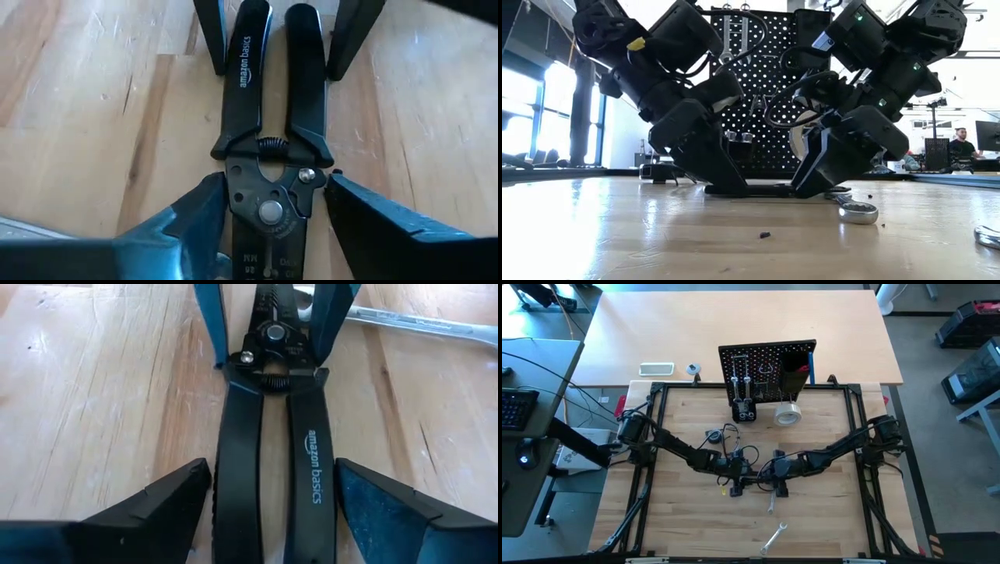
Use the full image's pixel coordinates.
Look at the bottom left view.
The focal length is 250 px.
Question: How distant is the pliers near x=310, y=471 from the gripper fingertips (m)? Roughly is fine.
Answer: 0.02 m in a straight line.

